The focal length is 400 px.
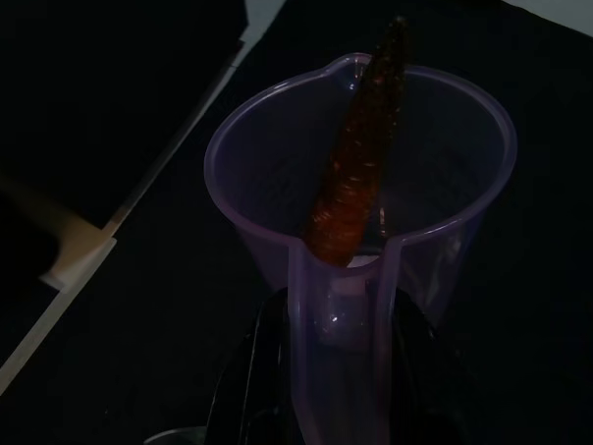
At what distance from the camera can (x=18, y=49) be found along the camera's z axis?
0.379 m

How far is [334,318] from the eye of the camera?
0.094 m

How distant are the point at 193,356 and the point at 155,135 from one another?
14.27 inches

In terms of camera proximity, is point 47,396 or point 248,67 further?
point 248,67

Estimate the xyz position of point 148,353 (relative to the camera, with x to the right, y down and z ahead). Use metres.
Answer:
(-0.234, 0.206, 0.623)

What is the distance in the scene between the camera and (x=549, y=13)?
821mm

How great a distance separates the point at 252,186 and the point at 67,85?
1.374 feet

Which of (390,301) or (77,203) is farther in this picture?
(77,203)

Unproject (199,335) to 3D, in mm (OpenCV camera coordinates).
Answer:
(-154, 179, 627)

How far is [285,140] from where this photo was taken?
141 millimetres

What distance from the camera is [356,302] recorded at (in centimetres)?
9.3

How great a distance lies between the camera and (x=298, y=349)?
84mm

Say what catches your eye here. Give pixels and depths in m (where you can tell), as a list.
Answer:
- orange carrot (357, 154): 0.107 m
- clear purple cup (341, 390)

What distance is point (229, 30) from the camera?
715 millimetres

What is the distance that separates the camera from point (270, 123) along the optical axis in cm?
13.4

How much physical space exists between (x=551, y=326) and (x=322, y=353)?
67.4cm

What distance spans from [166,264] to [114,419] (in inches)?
9.61

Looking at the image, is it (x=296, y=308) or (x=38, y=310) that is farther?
(x=38, y=310)
